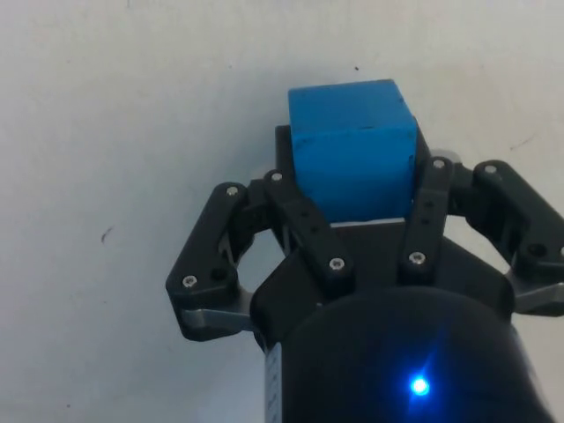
Between the point at (16, 405) and the point at (182, 183), the greater distance from the camera belongs to the point at (16, 405).
The point at (174, 54) is at a depth of 0.32 meters.
In this image, the depth of the point at (54, 103) is roughly 0.34 meters.
Of the point at (155, 192) and the point at (129, 311), the one nearer the lens is the point at (155, 192).
The camera's distance to the point at (501, 106) comes out to 0.34 meters.
